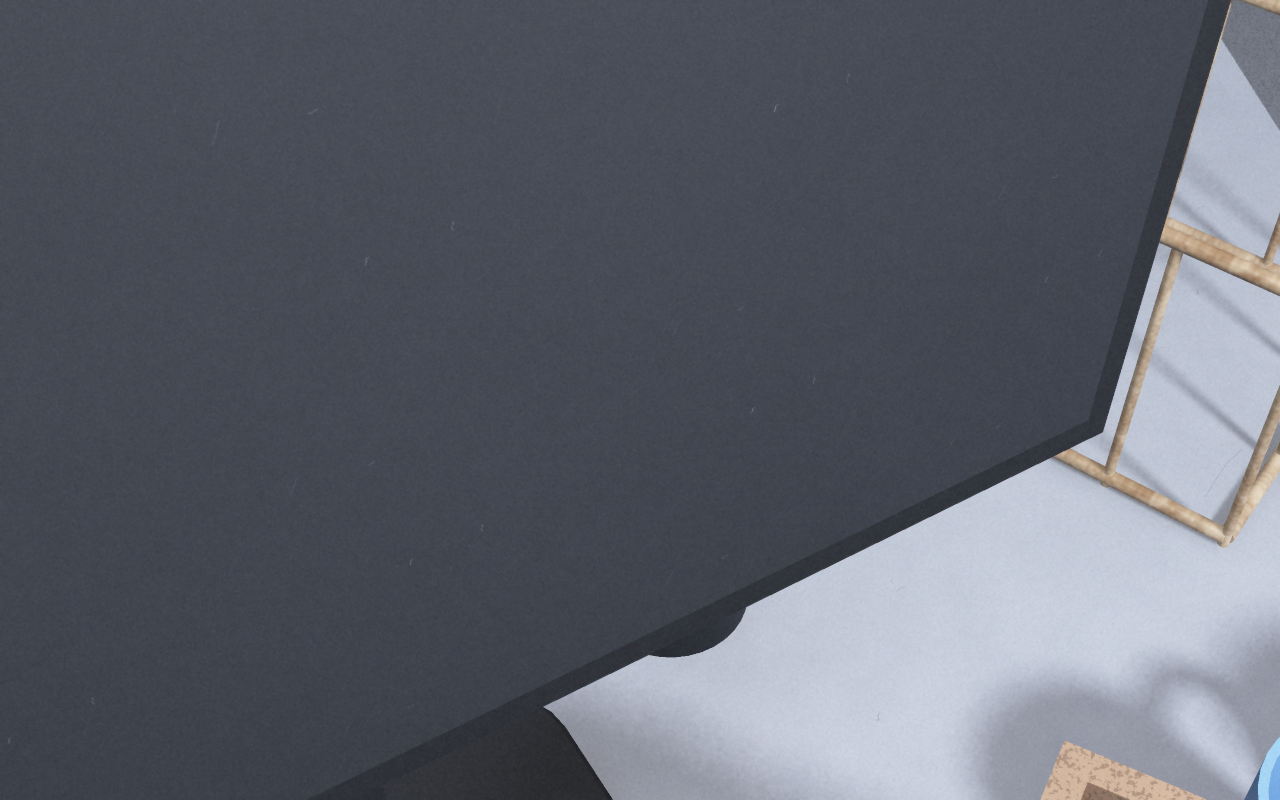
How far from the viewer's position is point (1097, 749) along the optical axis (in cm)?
62.2

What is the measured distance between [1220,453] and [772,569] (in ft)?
1.00

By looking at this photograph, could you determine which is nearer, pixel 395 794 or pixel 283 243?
pixel 283 243

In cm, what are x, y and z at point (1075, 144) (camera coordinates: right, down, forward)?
(10.7, -6.2, 43.0)

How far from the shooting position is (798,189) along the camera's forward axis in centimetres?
38.5

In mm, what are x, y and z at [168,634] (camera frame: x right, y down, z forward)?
(-100, 50, 372)

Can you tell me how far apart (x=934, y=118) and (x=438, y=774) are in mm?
312

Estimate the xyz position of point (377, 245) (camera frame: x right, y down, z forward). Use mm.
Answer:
(-49, -29, 330)

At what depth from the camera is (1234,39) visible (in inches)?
80.53

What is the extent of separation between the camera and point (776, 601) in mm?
665

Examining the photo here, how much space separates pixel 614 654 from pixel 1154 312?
0.885 ft

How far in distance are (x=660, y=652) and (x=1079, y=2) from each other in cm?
32.4

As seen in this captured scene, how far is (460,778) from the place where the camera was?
23.59 inches

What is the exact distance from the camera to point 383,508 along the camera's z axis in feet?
1.25

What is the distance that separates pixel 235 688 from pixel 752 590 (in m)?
0.15

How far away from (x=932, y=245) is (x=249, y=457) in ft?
0.57

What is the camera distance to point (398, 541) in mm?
392

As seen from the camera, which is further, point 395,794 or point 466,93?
point 395,794

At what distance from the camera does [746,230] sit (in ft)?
1.26

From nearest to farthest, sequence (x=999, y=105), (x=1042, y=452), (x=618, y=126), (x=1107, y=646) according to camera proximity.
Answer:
1. (x=618, y=126)
2. (x=999, y=105)
3. (x=1042, y=452)
4. (x=1107, y=646)

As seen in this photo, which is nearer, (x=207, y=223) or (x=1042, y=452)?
(x=207, y=223)

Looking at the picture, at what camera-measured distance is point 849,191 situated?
0.40 m

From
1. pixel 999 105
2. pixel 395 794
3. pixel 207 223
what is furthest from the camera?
pixel 395 794
